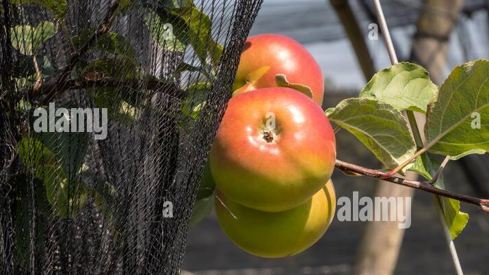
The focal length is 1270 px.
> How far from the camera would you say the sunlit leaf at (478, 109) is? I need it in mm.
806 mm
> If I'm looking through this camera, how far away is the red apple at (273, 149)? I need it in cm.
74.8 cm
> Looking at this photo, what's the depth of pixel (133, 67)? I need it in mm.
772 mm
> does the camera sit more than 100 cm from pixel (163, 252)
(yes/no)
No
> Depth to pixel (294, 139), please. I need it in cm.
75.3 cm
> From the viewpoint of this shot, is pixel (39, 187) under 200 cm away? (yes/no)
Yes
